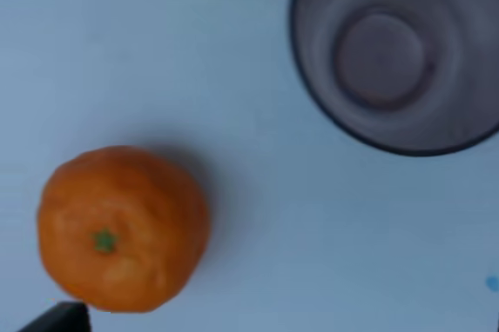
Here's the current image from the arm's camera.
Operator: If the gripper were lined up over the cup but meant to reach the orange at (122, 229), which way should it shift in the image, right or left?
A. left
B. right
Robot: A
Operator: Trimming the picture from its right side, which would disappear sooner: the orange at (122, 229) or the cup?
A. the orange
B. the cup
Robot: B
